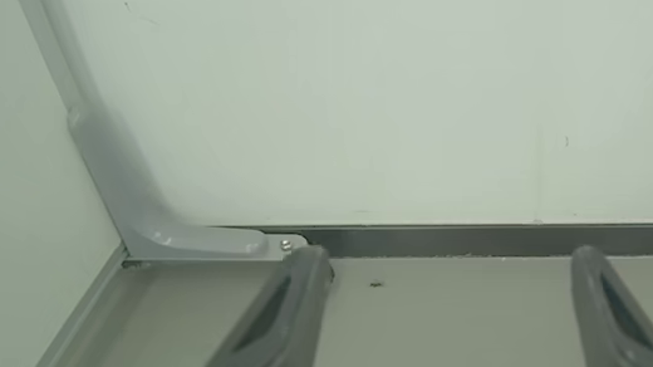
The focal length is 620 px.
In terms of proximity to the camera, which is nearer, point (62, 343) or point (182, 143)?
point (62, 343)

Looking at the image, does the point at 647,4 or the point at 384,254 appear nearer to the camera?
the point at 647,4

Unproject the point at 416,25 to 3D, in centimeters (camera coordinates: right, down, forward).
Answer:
(8.7, -14.9, 58.8)

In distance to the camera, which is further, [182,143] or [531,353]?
[182,143]

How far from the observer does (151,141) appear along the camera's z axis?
28.19 inches

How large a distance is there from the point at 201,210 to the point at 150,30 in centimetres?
21.7

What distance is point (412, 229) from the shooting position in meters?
0.725

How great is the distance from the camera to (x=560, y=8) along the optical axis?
552mm

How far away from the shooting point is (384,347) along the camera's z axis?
63.9cm

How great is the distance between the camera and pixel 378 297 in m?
0.699

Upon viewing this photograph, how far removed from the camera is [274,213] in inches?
29.38

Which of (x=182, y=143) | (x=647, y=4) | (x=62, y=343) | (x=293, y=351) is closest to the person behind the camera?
(x=293, y=351)

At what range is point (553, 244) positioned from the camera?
699 mm

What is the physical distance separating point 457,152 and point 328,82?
0.511ft

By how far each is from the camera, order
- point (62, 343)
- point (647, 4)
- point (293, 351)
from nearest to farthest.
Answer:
point (293, 351), point (647, 4), point (62, 343)

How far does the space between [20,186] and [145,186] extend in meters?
0.177

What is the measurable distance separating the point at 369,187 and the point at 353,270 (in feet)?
0.363

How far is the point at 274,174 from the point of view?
714 mm

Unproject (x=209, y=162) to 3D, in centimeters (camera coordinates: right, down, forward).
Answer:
(-12.7, -2.1, 71.9)

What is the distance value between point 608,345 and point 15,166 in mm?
586

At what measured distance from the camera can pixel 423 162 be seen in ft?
2.207

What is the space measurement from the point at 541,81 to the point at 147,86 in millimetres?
402

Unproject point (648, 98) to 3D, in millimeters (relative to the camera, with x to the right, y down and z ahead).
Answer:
(327, -90, 583)
